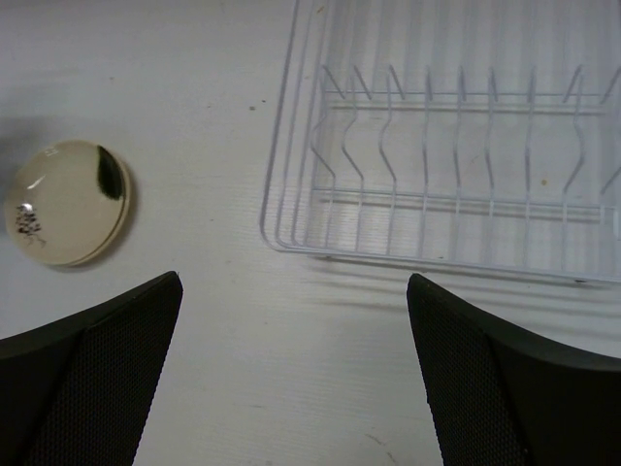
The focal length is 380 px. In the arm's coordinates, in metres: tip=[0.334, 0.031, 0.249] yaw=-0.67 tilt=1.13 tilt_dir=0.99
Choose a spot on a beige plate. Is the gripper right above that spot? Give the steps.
Beige plate: at (63, 203)
Going straight down, the gripper lands at: (351, 311)
Gap right in the image ≈ -0.354 m
Gap up in the image ≈ 0.131 m
Image right, in the arm's axes = (cos(yaw), sin(yaw)) = (cos(-0.67), sin(-0.67)) = (0.784, -0.621)
Image up, in the arm's axes = (-sin(yaw), cos(yaw)) = (0.621, 0.784)
Move = gap right * image right + gap up * image up = -0.354 * (0.784, -0.621) + 0.131 * (0.621, 0.784) = (-0.196, 0.323) m
Target = tip + move = (0.334, 0.031) + (-0.196, 0.323) = (0.138, 0.354) m
Length of the move = sqrt((-0.196)^2 + 0.323^2) = 0.378 m
Lined up (within 0.02 m)? 0.378 >= 0.02, so no
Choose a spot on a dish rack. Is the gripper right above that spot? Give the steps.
Dish rack: at (447, 130)
Going straight down, the gripper lands at: (351, 311)
Gap right in the image ≈ 0.105 m
Gap up in the image ≈ 0.186 m
Image right, in the arm's axes = (cos(yaw), sin(yaw)) = (cos(-0.67), sin(-0.67)) = (0.784, -0.621)
Image up, in the arm's axes = (-sin(yaw), cos(yaw)) = (0.621, 0.784)
Move = gap right * image right + gap up * image up = 0.105 * (0.784, -0.621) + 0.186 * (0.621, 0.784) = (0.198, 0.081) m
Target = tip + move = (0.334, 0.031) + (0.198, 0.081) = (0.532, 0.112) m
Length of the move = sqrt(0.198^2 + 0.081^2) = 0.214 m
Lined up (within 0.02 m)? 0.214 >= 0.02, so no
